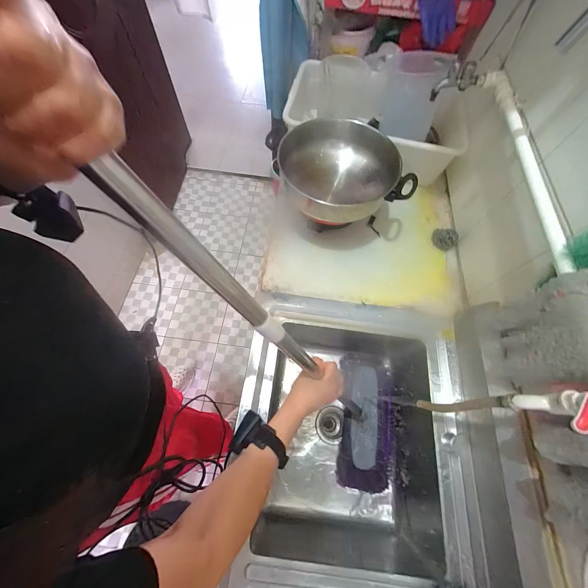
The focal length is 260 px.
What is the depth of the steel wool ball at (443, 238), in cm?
81.8
